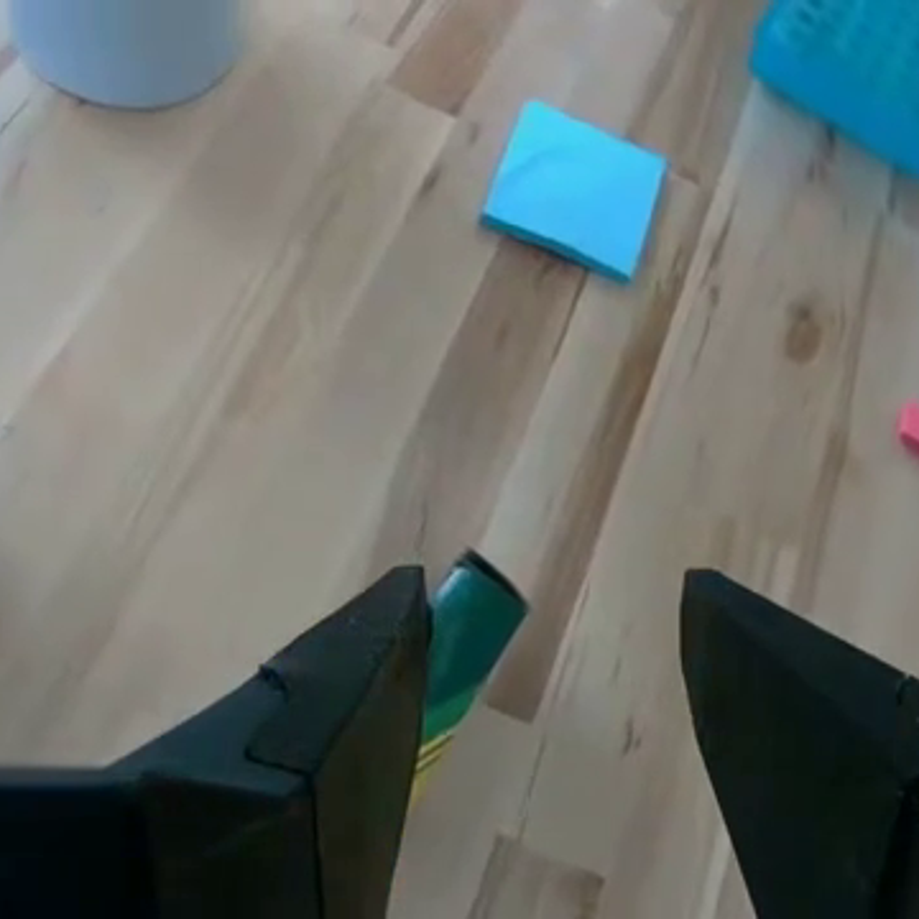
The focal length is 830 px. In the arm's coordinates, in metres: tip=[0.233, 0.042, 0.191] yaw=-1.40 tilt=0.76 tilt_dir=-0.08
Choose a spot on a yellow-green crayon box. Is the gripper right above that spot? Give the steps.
Yellow-green crayon box: at (455, 636)
Where the gripper would land: (391, 730)
Error right in the image ≈ 0.009 m
Error up in the image ≈ 0.021 m
Image right, in the arm's axes = (cos(yaw), sin(yaw)) = (cos(-1.40), sin(-1.40)) = (0.170, -0.985)
Image up, in the arm's axes = (-sin(yaw), cos(yaw)) = (0.985, 0.170)
Move = error right · image right + error up · image up = 0.009 · (0.170, -0.985) + 0.021 · (0.985, 0.170) = (0.022, -0.005) m
Goal = tip + move = (0.233, 0.042) + (0.022, -0.005) = (0.255, 0.037) m
Distance to move = √(0.022² + (-0.005)²) = 0.023 m
Lined up (within 0.02 m)? 0.023 ≥ 0.02, so no
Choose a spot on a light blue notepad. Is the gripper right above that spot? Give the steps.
Light blue notepad: at (575, 187)
Where the gripper would land: (391, 730)
Error right in the image ≈ 0.076 m
Error up in the image ≈ 0.249 m
Image right, in the arm's axes = (cos(yaw), sin(yaw)) = (cos(-1.40), sin(-1.40)) = (0.170, -0.985)
Image up, in the arm's axes = (-sin(yaw), cos(yaw)) = (0.985, 0.170)
Move = error right · image right + error up · image up = 0.076 · (0.170, -0.985) + 0.249 · (0.985, 0.170) = (0.258, -0.033) m
Goal = tip + move = (0.233, 0.042) + (0.258, -0.033) = (0.491, 0.009) m
Distance to move = √(0.258² + (-0.033)²) = 0.260 m
Lined up (within 0.02 m)? 0.260 ≥ 0.02, so no
